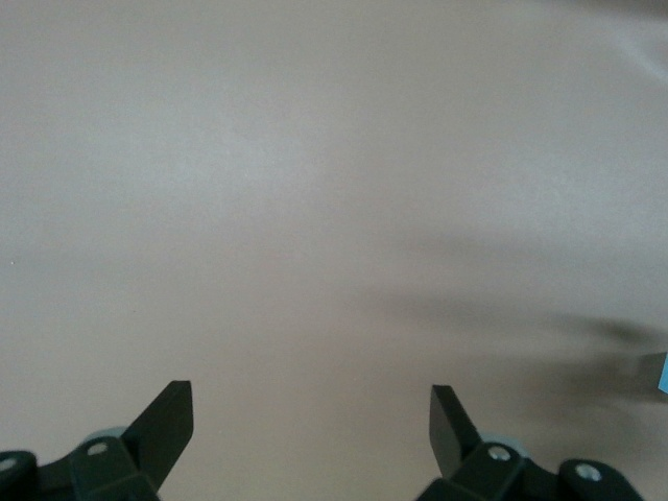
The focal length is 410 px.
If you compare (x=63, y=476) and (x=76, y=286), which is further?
(x=76, y=286)

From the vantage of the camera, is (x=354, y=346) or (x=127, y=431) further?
(x=354, y=346)

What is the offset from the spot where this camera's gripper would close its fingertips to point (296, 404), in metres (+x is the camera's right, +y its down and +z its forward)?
(-0.053, 0.173, 0.470)

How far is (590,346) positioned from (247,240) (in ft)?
1.786

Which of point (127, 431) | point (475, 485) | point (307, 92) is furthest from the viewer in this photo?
point (307, 92)

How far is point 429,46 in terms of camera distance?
565mm

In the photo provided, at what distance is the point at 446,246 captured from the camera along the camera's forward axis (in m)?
0.599

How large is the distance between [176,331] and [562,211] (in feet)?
1.992

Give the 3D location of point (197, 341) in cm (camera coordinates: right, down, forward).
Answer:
(-21.6, 13.5, 62.5)

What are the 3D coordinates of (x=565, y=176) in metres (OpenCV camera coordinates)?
(0.331, -0.113, 0.583)

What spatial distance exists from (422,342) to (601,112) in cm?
42.1

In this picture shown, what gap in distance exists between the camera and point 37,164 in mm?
598

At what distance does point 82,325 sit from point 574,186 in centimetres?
77.3

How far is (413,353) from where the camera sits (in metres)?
0.620

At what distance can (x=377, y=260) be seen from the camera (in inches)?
23.77

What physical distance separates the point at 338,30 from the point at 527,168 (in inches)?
13.14

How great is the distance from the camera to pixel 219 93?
1.902 feet

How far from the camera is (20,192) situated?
60.4 cm

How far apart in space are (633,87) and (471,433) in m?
0.655

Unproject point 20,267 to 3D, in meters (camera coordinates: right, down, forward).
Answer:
(-0.489, 0.020, 0.618)

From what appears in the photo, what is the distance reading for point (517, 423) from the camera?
0.629 m

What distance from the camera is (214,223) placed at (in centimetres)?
60.3

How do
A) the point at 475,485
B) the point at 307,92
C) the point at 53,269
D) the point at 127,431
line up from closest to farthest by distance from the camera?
the point at 475,485, the point at 127,431, the point at 307,92, the point at 53,269

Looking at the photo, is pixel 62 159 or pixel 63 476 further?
pixel 62 159

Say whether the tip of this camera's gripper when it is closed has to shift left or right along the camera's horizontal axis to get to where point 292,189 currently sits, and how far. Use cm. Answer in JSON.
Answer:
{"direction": "left", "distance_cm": 5.5}

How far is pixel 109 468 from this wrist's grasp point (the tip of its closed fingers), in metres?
0.081

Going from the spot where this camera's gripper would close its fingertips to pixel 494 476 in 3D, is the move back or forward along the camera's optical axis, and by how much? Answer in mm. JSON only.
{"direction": "back", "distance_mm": 68}
